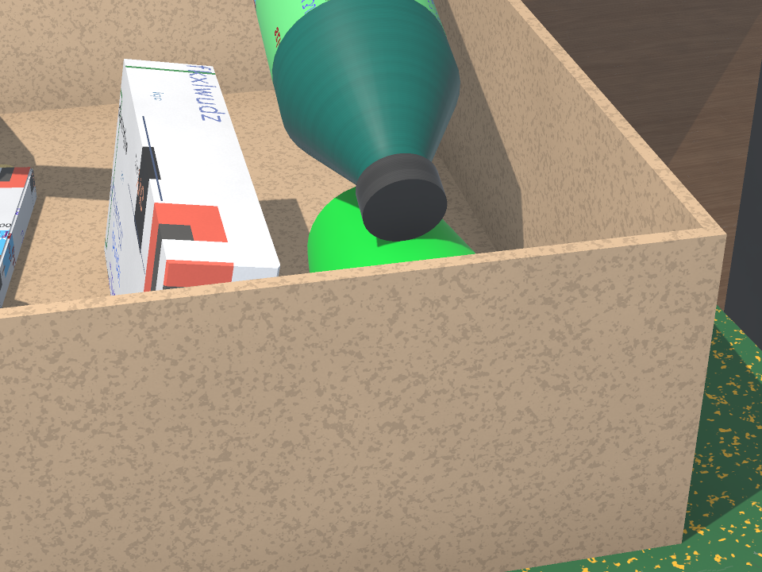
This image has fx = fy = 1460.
Prompt: What depth does the camera see the spot at pixel column 125, row 569 at?
[A] 44.5cm [B] 24.4cm
Response: A

Prompt: Now determine: the spot at pixel column 75, row 542 or the bottle at pixel column 367, row 99, which is farther from the camera?
[A] the spot at pixel column 75, row 542 [B] the bottle at pixel column 367, row 99
Response: B

Prompt: Of the spot at pixel column 457, row 44 and the spot at pixel column 758, row 134, which is a longer way from the camera?
[A] the spot at pixel column 457, row 44 [B] the spot at pixel column 758, row 134
Response: B

Prompt: Work out how far the spot at pixel column 592, row 467 is from the camera's viewpoint.
[A] 140.4cm [B] 67.5cm [C] 97.3cm [D] 46.8cm
Response: D

Prompt: What distance is the spot at pixel column 170, row 561 from the camera at?
[A] 66.8cm [B] 44.8cm [C] 30.0cm [D] 99.6cm
Response: B

